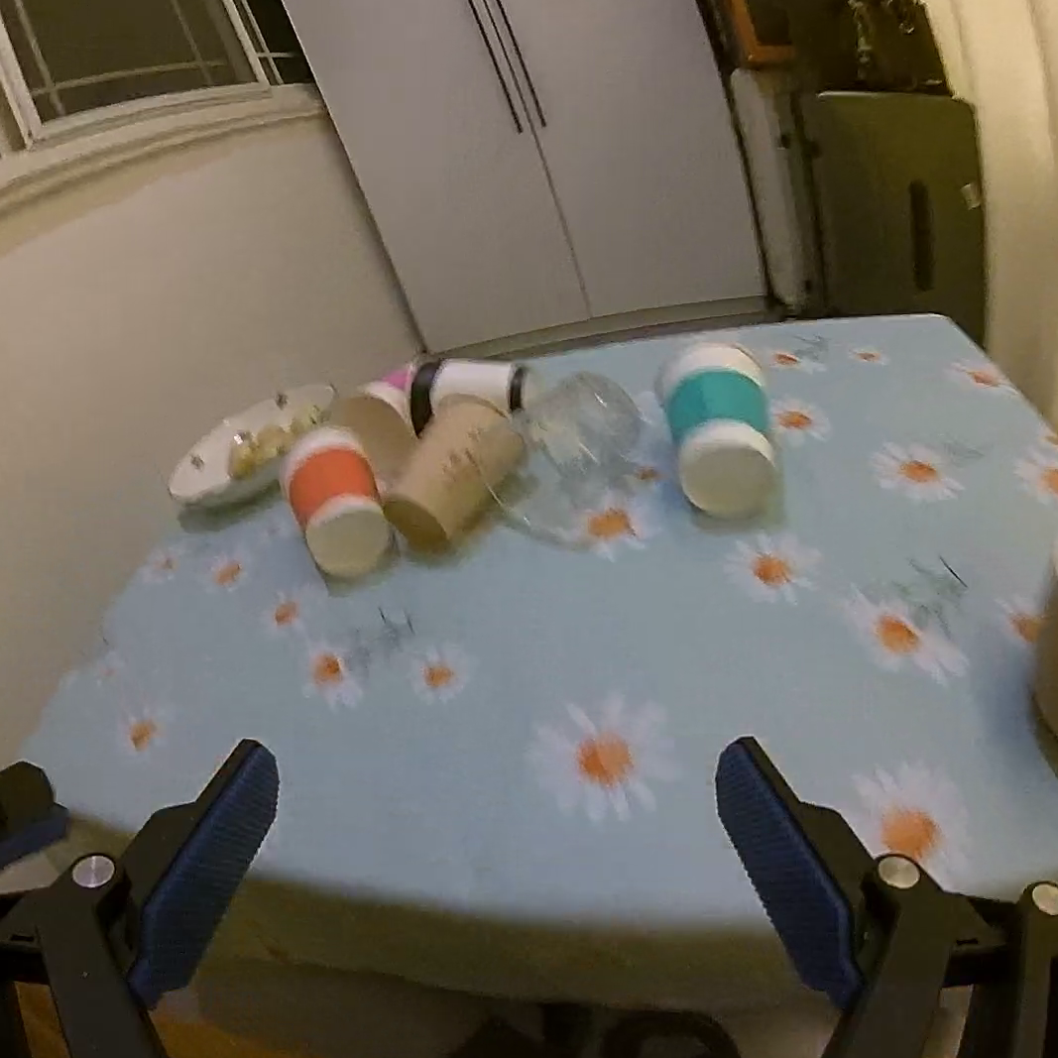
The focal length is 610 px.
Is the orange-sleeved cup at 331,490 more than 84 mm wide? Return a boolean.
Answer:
False
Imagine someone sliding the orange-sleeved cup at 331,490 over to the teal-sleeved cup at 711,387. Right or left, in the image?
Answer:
Right
